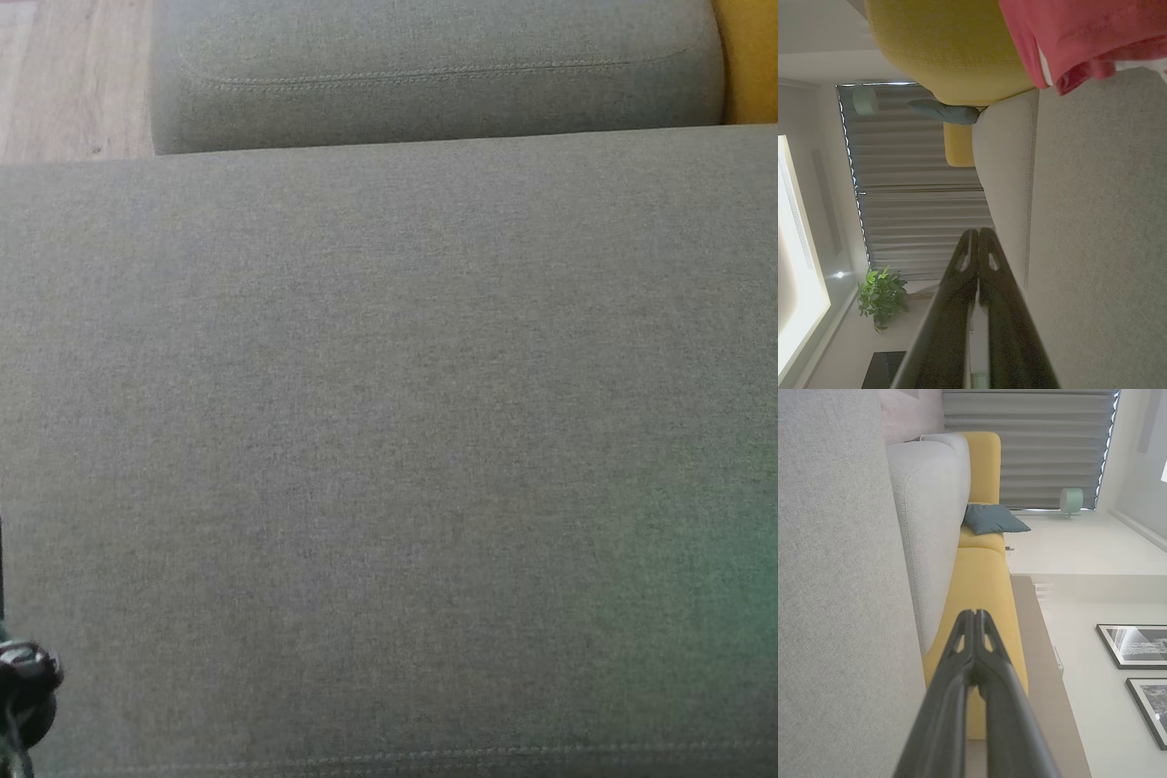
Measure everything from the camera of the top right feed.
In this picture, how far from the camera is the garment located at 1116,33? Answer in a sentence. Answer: The garment located at 1116,33 appears at a camera distance of 4.0 inches.
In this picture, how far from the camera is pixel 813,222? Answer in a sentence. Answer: Pixel 813,222 appears at a camera distance of 134.2 inches.
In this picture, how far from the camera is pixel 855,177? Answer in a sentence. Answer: Pixel 855,177 appears at a camera distance of 155.1 inches.
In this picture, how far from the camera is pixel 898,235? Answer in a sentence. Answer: Pixel 898,235 appears at a camera distance of 165.2 inches.
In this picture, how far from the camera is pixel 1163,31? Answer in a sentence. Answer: Pixel 1163,31 appears at a camera distance of 3.5 inches.
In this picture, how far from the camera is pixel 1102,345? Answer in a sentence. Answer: Pixel 1102,345 appears at a camera distance of 8.2 inches.
